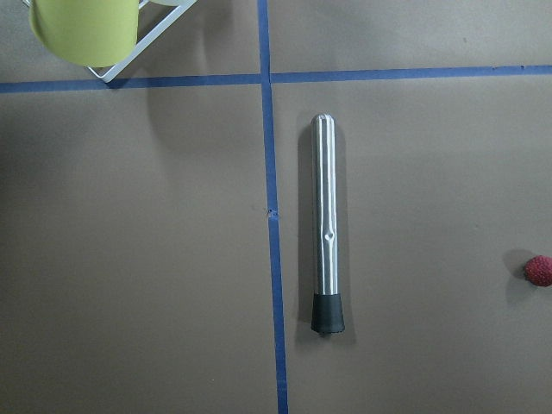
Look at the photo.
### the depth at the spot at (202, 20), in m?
Approximately 0.393 meters

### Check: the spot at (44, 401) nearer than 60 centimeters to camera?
Yep

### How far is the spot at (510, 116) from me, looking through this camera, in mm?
Approximately 411 millimeters

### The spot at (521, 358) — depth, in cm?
Approximately 40.9 centimeters

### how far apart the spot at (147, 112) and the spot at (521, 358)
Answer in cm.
Approximately 45.0 centimeters

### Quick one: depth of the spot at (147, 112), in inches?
Approximately 15.3 inches

